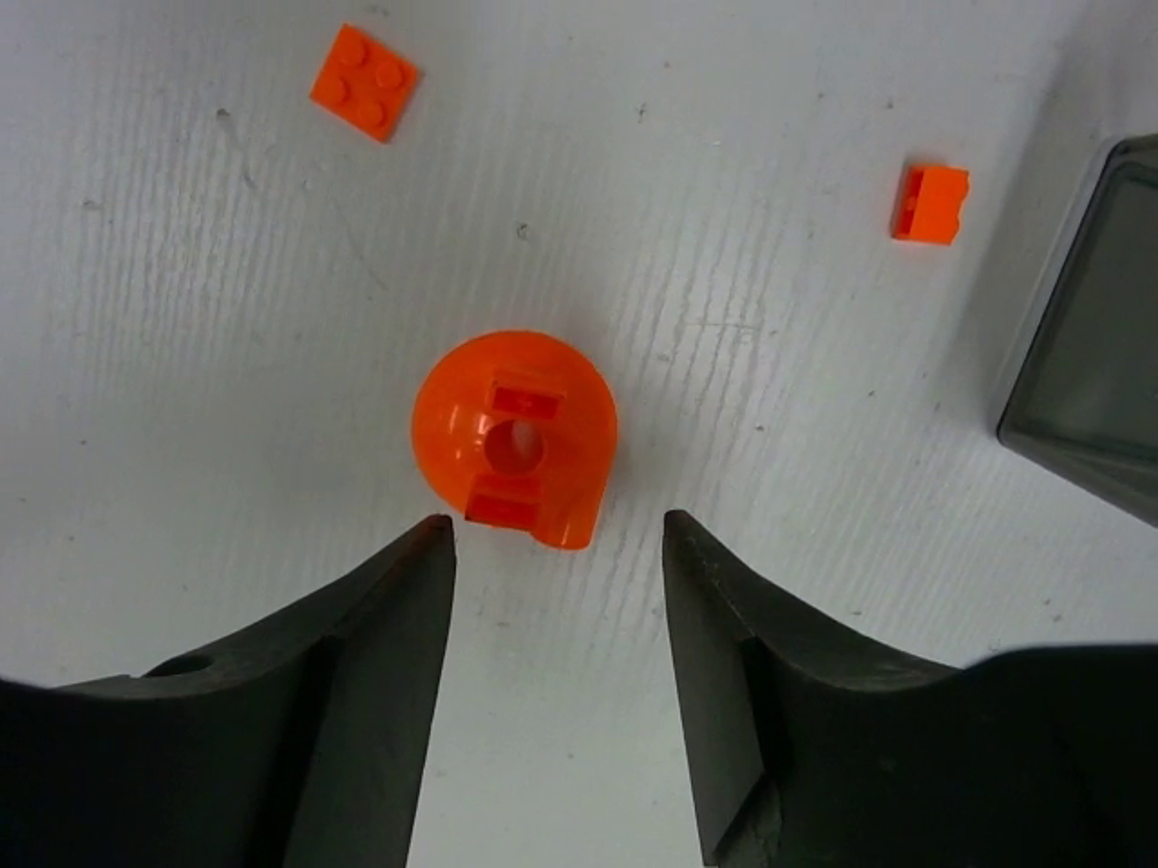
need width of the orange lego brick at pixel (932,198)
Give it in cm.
1.3
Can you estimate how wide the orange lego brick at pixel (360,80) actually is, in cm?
1.7
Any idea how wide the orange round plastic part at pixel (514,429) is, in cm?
4.7
